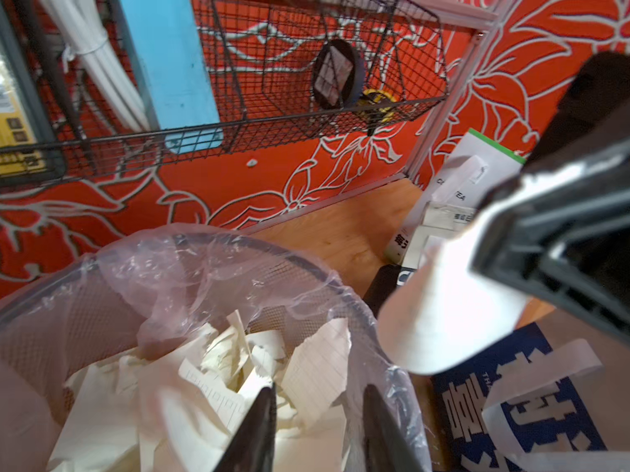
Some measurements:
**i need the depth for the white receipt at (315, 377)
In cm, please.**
20.2 cm.

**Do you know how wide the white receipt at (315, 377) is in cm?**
4.6 cm.

